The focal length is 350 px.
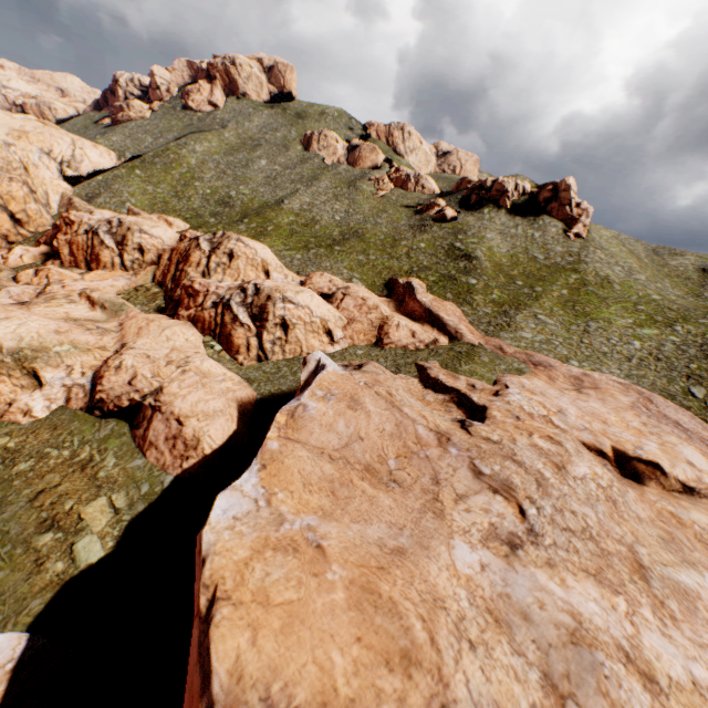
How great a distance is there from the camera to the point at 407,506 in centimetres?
1656

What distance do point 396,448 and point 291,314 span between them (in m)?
21.0

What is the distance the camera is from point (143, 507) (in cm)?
2264

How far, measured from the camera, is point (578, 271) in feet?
173

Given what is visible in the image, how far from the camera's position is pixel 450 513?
1625cm

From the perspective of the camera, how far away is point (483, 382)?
32.2m

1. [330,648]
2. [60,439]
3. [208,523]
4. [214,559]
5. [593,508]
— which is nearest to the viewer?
[330,648]

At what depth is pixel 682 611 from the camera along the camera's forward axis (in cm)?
1441

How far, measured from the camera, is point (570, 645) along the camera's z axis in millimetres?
11883

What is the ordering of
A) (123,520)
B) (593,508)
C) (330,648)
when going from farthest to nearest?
1. (123,520)
2. (593,508)
3. (330,648)

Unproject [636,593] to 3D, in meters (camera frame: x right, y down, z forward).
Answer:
(11.45, 9.70, 14.34)

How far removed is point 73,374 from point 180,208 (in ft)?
176

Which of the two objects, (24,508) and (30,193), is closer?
(24,508)

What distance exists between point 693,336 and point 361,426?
42147 millimetres

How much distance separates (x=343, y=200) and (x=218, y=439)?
6575cm

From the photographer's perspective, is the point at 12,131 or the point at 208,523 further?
the point at 12,131

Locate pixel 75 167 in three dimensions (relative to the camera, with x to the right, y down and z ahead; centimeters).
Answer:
(-5762, -3860, 7331)

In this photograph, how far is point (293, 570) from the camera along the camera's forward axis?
12.3 meters

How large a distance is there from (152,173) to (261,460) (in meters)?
84.4

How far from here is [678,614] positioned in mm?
14258

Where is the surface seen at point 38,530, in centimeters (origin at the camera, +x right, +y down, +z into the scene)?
(-1895, 1058, 2123)

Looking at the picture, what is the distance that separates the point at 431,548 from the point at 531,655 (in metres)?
4.29

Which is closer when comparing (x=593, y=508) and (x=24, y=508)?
(x=593, y=508)
